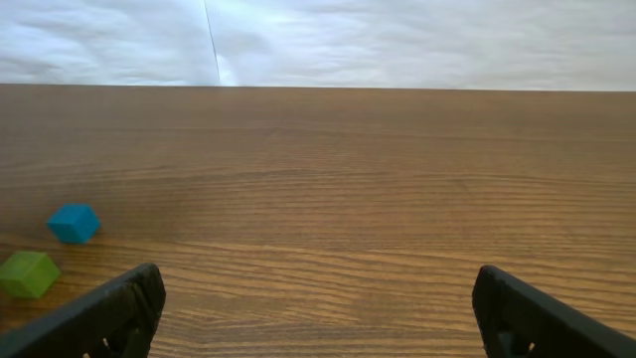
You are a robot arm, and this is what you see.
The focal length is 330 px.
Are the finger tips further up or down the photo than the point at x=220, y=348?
In the photo, the finger tips appear further up.
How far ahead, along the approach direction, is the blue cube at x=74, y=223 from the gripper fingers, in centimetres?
16.8 centimetres from the fingertips.
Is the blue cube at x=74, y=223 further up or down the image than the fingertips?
The blue cube at x=74, y=223 is further up in the image.
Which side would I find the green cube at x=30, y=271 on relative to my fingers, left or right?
Hmm, left.
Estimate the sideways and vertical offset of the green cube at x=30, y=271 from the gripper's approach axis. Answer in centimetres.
Go 22.5 centimetres to the left and 10.7 centimetres down.
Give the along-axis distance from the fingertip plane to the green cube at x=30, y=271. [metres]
That'd be 0.111 metres.
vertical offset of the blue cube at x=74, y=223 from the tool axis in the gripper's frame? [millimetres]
In gripper coordinates, the vertical correction needed to align with the blue cube at x=74, y=223 is 101 millimetres down.
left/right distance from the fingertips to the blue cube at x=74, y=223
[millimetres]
228 millimetres to the left, roughly.
